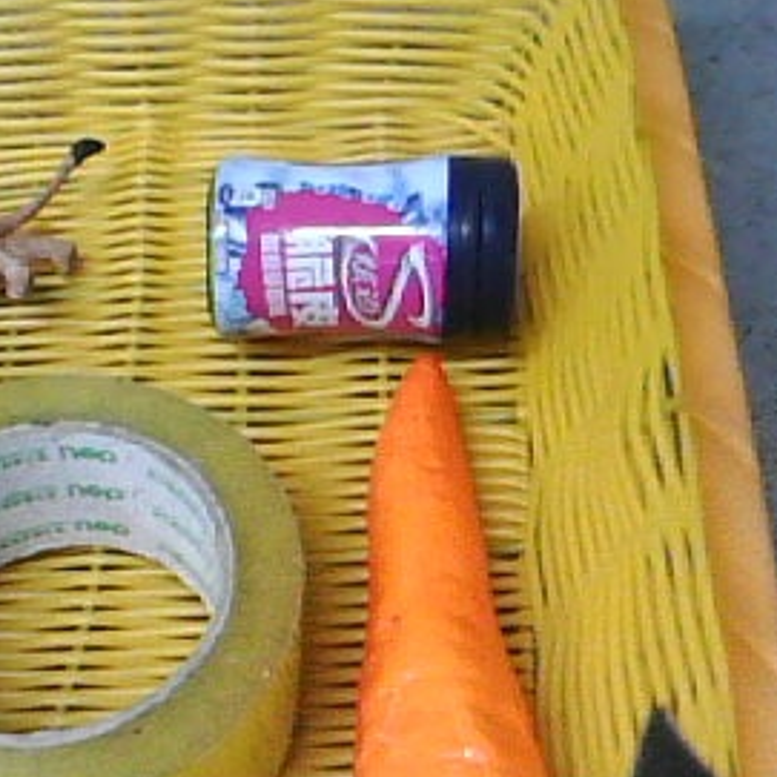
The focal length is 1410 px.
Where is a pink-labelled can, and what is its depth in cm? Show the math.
Location: (399, 248)
Edges: (210, 249), (517, 249)
Apparent span = 517 - 210 = 307 px
Actual span ~ 7.6 cm
Distance from the camera = focal length * actual span / apparent span = 1410 * 7.6 / 307 = 34.9 cm
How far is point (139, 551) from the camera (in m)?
0.358
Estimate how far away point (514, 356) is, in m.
0.381
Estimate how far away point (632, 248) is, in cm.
33.2
